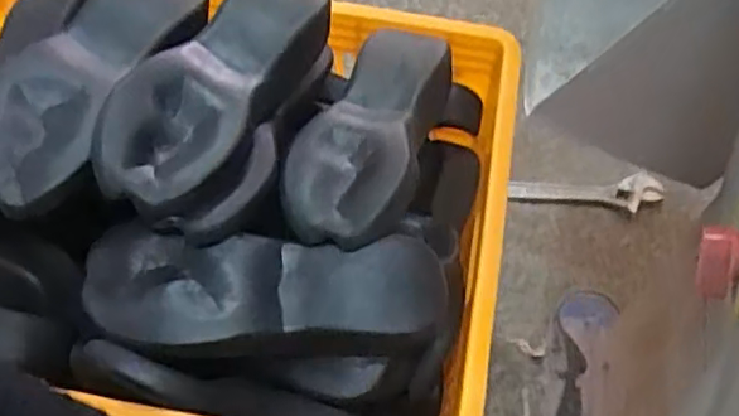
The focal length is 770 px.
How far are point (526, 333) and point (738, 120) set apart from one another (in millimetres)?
522

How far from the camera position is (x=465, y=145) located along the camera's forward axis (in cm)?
84.5

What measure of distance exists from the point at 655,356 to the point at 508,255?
35.3cm

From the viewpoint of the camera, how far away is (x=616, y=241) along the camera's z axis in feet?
3.784

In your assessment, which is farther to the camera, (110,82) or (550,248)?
(550,248)

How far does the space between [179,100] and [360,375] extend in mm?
266

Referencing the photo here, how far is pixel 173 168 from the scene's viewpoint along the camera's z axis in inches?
23.31

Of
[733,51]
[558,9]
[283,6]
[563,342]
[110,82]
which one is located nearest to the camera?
[733,51]

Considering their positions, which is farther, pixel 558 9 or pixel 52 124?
pixel 558 9

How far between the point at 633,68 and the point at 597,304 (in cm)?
53.3

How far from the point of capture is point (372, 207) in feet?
2.009

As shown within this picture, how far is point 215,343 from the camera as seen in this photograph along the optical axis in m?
0.590

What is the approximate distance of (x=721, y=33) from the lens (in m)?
0.564

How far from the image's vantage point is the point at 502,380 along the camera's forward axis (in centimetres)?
104.6

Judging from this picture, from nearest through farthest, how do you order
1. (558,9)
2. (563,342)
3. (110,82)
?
(110,82) < (558,9) < (563,342)

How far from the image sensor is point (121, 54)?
2.143ft

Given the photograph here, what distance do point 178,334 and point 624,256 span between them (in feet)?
2.484

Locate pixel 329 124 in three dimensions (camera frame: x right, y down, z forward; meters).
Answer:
(-0.036, -0.076, 0.702)

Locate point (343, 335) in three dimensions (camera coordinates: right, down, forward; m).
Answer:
(-0.020, 0.100, 0.602)

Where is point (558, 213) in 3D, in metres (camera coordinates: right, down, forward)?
(0.290, 0.009, 1.187)

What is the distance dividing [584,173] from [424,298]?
68.6cm

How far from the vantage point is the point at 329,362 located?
0.627 meters
